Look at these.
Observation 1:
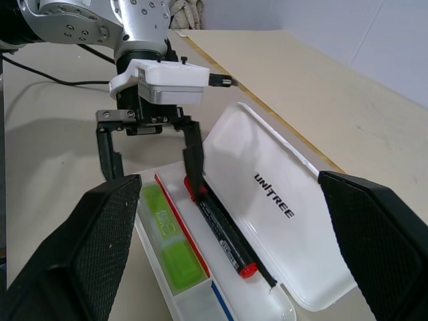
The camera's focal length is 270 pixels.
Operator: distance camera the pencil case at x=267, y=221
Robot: 24.6cm
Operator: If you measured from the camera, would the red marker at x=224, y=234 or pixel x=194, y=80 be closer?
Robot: pixel x=194, y=80
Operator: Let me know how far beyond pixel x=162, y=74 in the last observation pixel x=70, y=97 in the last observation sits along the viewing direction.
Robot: 22.6cm
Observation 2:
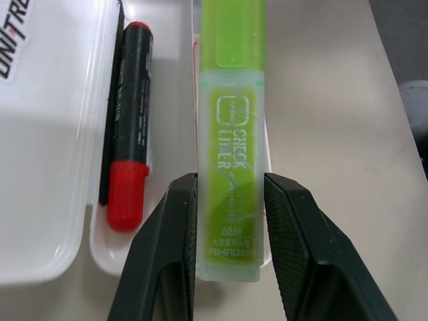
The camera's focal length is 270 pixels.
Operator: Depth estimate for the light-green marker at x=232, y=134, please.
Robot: 9.4cm
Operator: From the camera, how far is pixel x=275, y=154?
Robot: 14.8cm
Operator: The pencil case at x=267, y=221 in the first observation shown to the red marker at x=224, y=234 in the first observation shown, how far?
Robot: 4.4cm
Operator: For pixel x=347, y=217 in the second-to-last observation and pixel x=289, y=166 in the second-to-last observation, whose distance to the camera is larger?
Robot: pixel x=289, y=166 in the second-to-last observation
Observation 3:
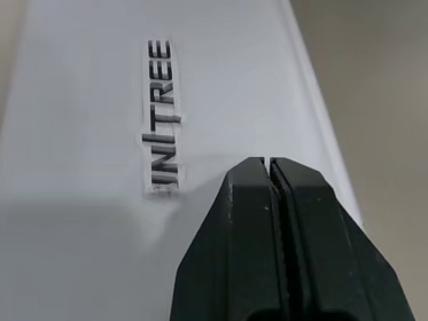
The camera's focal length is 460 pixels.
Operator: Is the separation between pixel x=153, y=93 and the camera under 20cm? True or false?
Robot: true
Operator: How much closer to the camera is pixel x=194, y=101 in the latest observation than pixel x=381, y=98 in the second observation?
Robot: 5.8cm
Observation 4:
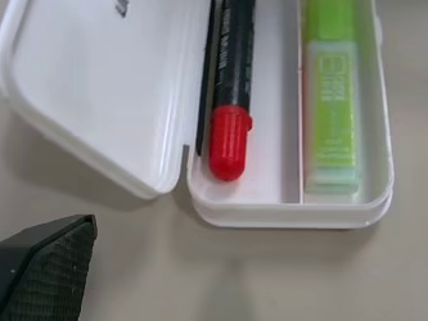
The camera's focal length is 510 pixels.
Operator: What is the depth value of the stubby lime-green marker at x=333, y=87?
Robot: 24.1cm
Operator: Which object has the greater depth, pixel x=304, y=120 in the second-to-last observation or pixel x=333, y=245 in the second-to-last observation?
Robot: pixel x=304, y=120 in the second-to-last observation
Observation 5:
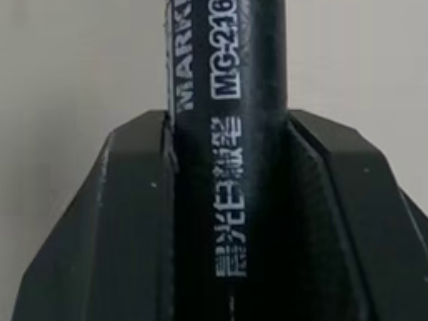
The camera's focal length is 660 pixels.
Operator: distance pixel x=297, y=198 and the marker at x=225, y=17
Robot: 2.6cm
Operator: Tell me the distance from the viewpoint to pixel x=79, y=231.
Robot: 6.9cm
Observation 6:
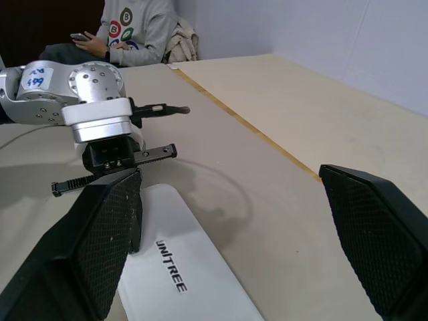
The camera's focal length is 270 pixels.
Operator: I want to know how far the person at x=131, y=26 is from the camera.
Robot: 125.7cm
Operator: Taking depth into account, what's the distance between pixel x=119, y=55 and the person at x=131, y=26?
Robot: 18.6cm
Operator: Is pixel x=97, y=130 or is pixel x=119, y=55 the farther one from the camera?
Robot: pixel x=119, y=55
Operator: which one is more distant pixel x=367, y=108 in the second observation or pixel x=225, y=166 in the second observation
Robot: pixel x=367, y=108 in the second observation
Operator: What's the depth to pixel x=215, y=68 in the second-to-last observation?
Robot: 8.9cm
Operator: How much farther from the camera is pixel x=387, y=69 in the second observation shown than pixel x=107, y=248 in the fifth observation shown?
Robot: 12.1cm
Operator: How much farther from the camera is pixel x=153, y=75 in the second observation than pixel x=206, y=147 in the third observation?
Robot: 5.3cm
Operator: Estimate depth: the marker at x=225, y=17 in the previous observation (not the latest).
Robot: 9.0cm
